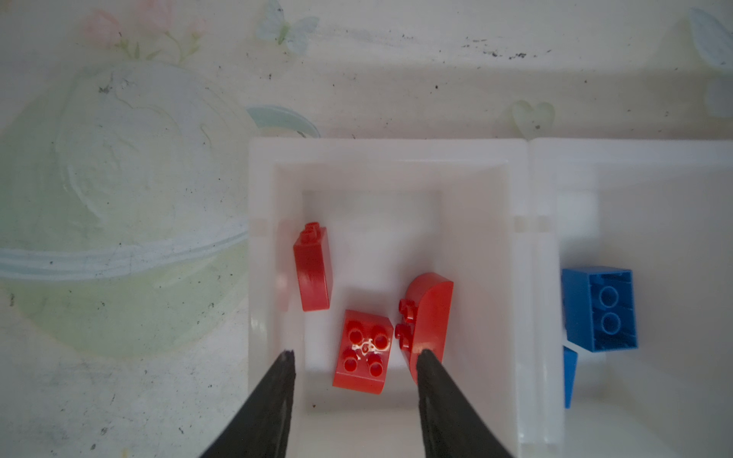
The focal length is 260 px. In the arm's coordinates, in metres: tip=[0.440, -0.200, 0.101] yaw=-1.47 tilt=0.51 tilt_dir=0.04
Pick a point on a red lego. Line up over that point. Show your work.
Red lego: at (362, 360)
Spot straight below the gripper: (354, 303)
Offset right in the picture ≈ 0.004 m
Offset up in the picture ≈ -0.029 m
Picture right, in the arm's axes = (cos(yaw), sin(yaw)) = (cos(-1.47), sin(-1.47)) = (0.101, -0.995)
Picture up, in the arm's axes = (-sin(yaw), cos(yaw)) = (0.995, 0.101)
Move = offset right × picture right + offset up × picture up = 0.004 × (0.101, -0.995) + (-0.029) × (0.995, 0.101) = (-0.028, -0.007) m
Target = tip + move = (0.440, -0.200) + (-0.028, -0.007) = (0.412, -0.207) m
Length of the move = √((-0.028)² + (-0.007)²) = 0.029 m
Lined up to begin with (within 0.02 m)? 0.029 ≥ 0.02, so no
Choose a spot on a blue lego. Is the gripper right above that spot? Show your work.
Blue lego: at (596, 288)
Spot straight below the gripper: (354, 303)
Offset right in the picture ≈ 0.157 m
Offset up in the picture ≈ 0.011 m
Picture right, in the arm's axes = (cos(yaw), sin(yaw)) = (cos(-1.47), sin(-1.47)) = (0.101, -0.995)
Picture up, in the arm's axes = (-sin(yaw), cos(yaw)) = (0.995, 0.101)
Move = offset right × picture right + offset up × picture up = 0.157 × (0.101, -0.995) + 0.011 × (0.995, 0.101) = (0.027, -0.155) m
Target = tip + move = (0.440, -0.200) + (0.027, -0.155) = (0.467, -0.355) m
Length of the move = √(0.027² + (-0.155)²) = 0.157 m
Lined up (within 0.02 m)? 0.157 ≥ 0.02, so no
